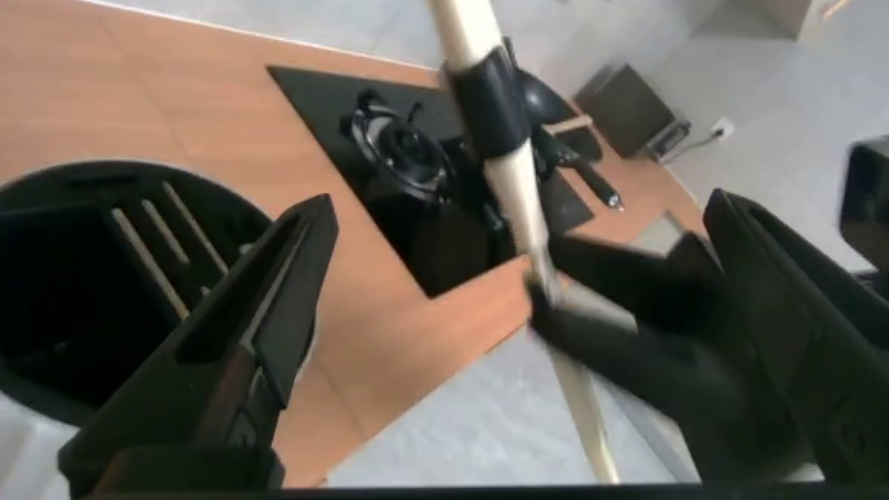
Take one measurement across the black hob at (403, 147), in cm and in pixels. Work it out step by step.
True size ≈ 39.3 cm
Opposite edges: (354, 77), (489, 268)
Size in the image = √((489 − 354)² + (268 − 77)²) = 234 px
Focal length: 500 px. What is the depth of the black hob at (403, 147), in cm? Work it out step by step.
Distance = focal length × true size ÷ size in the image = 500 × 39.3 ÷ 234 = 84.0 cm
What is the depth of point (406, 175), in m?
0.743
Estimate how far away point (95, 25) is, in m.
0.547
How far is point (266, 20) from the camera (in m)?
0.738
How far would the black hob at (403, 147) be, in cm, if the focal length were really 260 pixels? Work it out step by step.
Distance = focal length × true size ÷ size in the image = 260 × 39.3 ÷ 234 = 43.7 cm
